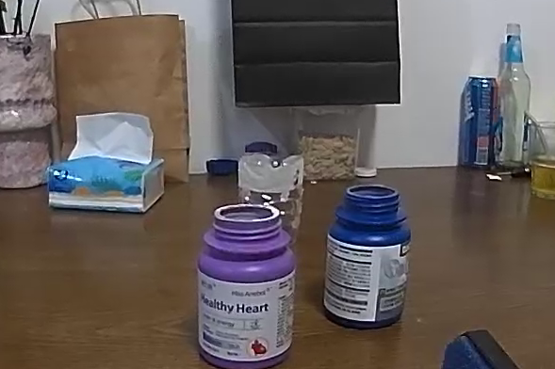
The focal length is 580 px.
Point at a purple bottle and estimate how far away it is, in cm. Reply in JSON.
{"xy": [245, 288], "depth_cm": 34.6}
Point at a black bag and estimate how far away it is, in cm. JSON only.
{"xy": [314, 4], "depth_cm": 82.5}
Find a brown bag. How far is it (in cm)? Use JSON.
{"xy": [121, 93], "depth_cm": 90.2}
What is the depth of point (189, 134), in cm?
98.4
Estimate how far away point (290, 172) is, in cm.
56.9
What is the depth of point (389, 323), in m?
0.41
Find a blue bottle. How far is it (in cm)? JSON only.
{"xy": [366, 258], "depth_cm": 39.7}
